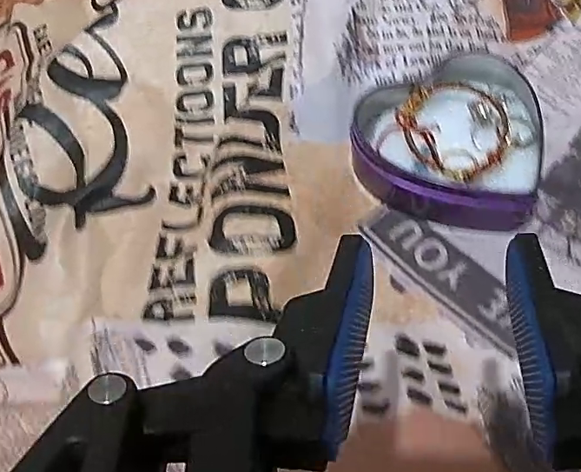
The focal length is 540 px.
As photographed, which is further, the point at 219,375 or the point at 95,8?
the point at 95,8

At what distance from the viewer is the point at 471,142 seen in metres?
0.258

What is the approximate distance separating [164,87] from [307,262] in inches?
5.69

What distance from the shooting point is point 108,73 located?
30.7cm

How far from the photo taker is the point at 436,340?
227 mm

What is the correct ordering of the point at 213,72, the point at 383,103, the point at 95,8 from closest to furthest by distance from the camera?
the point at 383,103 → the point at 213,72 → the point at 95,8

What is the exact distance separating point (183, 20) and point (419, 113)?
0.161 metres

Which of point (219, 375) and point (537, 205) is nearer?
point (219, 375)

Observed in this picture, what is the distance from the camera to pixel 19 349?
240 millimetres

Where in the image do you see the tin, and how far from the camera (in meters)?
[450, 149], 0.258 meters

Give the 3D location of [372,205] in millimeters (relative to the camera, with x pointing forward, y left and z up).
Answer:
(273, -42, 16)

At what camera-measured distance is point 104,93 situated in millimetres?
300

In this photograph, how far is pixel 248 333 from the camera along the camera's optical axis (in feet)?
0.696

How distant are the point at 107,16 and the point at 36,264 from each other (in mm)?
163

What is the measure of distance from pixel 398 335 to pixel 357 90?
0.484 ft

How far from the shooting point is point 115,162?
27.8 cm

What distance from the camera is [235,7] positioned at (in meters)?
0.316

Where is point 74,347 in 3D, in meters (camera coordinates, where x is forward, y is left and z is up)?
(0.213, 0.094, -0.050)
